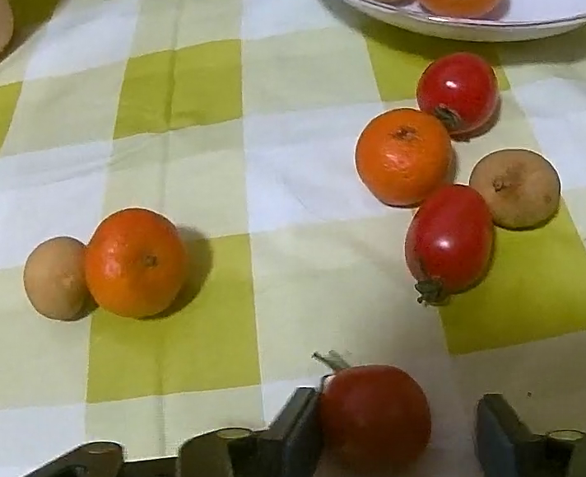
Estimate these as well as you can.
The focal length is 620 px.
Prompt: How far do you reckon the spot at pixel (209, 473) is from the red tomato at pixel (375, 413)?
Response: 6.3 centimeters

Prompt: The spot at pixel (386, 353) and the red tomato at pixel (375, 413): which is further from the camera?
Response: The spot at pixel (386, 353)

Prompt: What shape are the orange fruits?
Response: The orange fruits are round.

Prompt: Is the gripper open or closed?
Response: The gripper is open.

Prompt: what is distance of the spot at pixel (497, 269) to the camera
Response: 19.6 centimeters

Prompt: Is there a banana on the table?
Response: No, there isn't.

